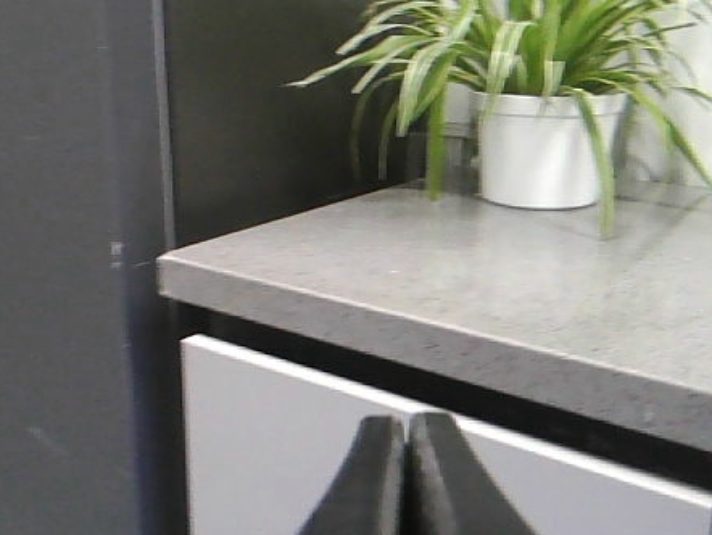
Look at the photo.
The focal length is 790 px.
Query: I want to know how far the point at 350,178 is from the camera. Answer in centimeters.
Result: 101.9
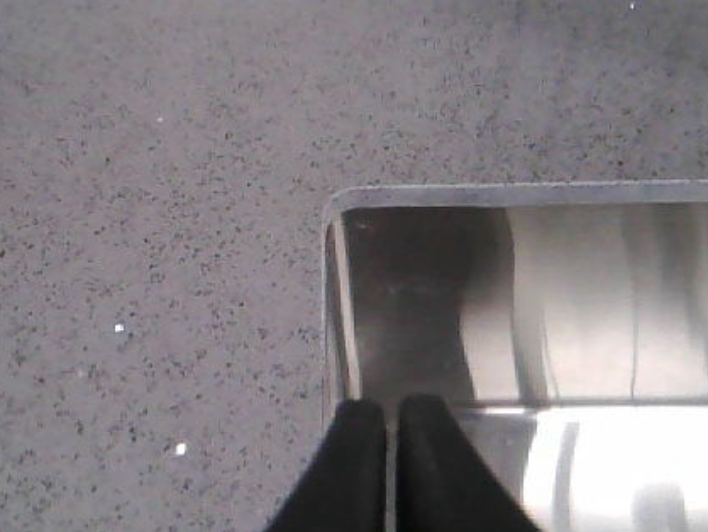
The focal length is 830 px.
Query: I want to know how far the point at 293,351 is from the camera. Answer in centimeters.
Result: 34.1
